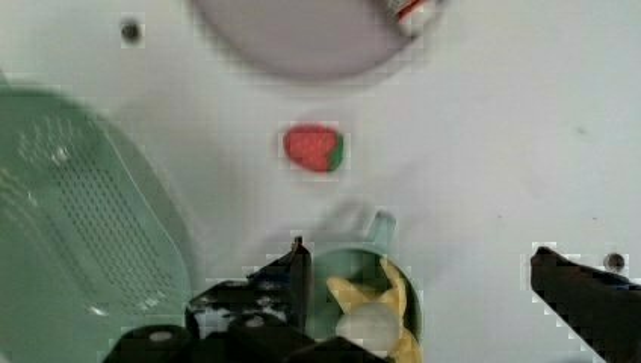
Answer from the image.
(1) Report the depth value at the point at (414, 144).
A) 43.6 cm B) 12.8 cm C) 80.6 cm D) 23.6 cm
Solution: A
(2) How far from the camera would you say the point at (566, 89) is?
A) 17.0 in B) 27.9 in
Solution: A
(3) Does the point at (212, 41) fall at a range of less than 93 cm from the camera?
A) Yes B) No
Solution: A
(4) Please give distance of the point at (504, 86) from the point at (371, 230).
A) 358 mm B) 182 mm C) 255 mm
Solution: B
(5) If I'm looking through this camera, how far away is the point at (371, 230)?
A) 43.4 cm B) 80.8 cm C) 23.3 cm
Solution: A
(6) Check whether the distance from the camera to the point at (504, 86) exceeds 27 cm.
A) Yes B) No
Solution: A
